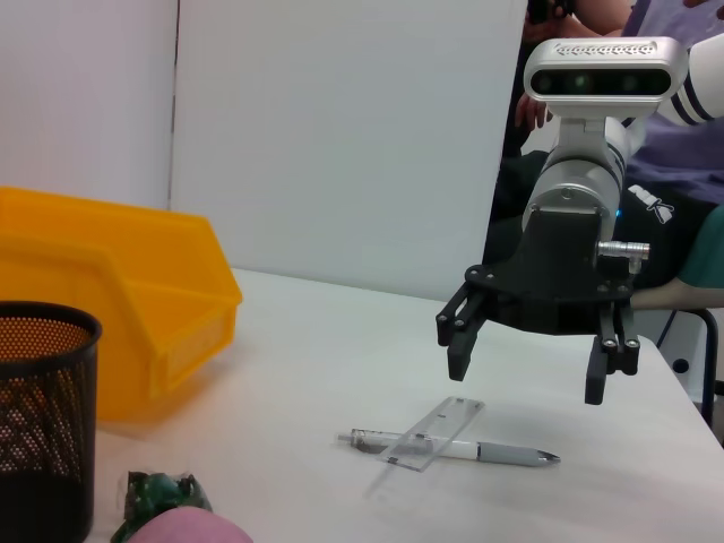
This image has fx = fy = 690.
Pixel (34, 60) or pixel (465, 128): which one is nearer the camera?
Pixel (34, 60)

Find the depth of pixel (411, 395). Report lengths in inches.
21.8 inches

Find the distance between pixel (347, 241) and the camera. Report lengths in inches.
33.5 inches

i need the depth for pixel (27, 525)
Report lengths in inches.
12.2 inches

So how far away from us is pixel (488, 19) in this picture? Report lengths in inches.
30.2 inches

Checking: how far is pixel (707, 463) from my camera right now? Report lengths in inches.
19.5 inches

In three-dimensional space, how far apart are pixel (347, 241) and pixel (707, 463)? Report lengths in inches.
18.6 inches

